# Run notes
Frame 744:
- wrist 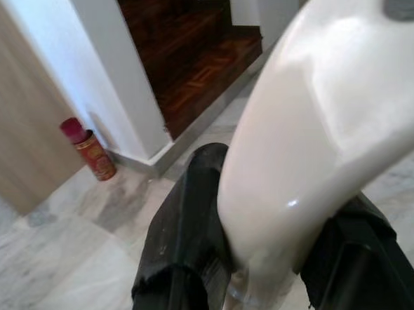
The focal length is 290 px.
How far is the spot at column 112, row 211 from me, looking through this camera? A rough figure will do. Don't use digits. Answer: one hundred twelve centimetres
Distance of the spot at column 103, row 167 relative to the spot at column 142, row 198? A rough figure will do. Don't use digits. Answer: twenty-four centimetres
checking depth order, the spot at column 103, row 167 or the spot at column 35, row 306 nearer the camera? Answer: the spot at column 35, row 306
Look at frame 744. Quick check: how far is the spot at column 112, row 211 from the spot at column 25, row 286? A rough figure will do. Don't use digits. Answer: thirty-six centimetres
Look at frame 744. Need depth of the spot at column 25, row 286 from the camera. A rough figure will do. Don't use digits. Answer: ninety-five centimetres
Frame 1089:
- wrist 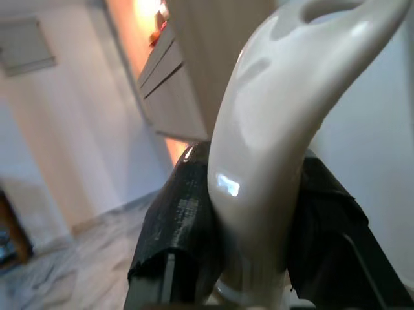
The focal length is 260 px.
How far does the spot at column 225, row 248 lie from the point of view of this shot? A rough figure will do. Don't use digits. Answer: six centimetres
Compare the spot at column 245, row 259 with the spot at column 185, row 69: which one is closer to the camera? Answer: the spot at column 245, row 259
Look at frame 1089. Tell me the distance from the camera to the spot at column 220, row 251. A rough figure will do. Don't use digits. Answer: six centimetres
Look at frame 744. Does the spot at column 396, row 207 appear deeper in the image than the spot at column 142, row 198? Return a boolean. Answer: false
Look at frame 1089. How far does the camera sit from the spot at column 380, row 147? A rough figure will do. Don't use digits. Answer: eighty-one centimetres
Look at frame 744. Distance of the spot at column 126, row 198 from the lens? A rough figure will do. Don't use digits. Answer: one hundred fifteen centimetres
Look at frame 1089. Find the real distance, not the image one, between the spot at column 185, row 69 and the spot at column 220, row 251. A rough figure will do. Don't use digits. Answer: ninety centimetres
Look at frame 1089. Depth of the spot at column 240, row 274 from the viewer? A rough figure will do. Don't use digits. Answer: seven centimetres
